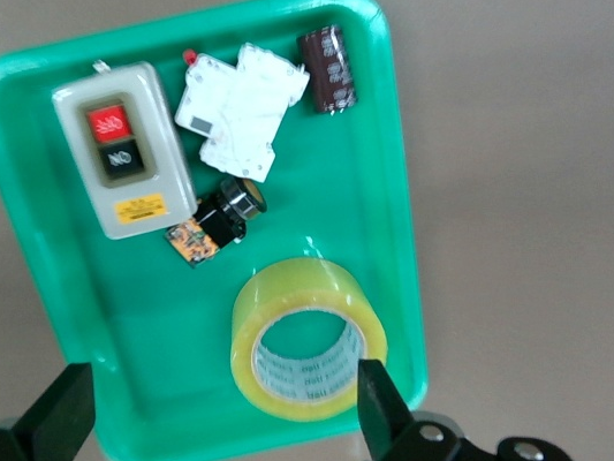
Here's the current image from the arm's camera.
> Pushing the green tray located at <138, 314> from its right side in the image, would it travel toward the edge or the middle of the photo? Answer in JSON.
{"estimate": "the edge"}
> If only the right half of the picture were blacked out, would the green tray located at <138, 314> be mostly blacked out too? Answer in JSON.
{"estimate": "no"}
